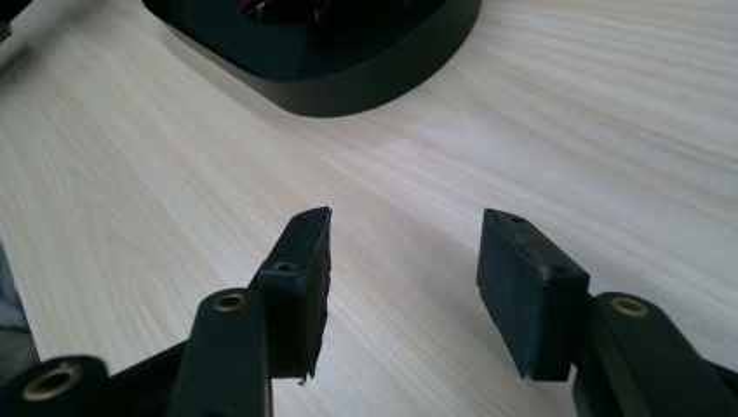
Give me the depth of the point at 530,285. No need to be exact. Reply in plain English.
In this image, the depth of the point at 530,285 is roughly 7 cm.
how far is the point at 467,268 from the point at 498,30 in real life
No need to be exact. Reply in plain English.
The point at 498,30 and the point at 467,268 sit about 13 cm from each other.
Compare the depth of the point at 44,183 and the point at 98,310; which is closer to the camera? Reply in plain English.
The nearer to the camera, of the point at 44,183 and the point at 98,310, is the point at 98,310.
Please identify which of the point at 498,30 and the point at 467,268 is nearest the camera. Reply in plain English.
In this photo, of the point at 498,30 and the point at 467,268, the one closer to the camera is the point at 467,268.
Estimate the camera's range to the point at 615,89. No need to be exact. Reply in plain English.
In camera coordinates, the point at 615,89 has a depth of 16 cm.
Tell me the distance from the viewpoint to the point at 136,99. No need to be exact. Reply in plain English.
The point at 136,99 has a depth from the camera of 29 cm.
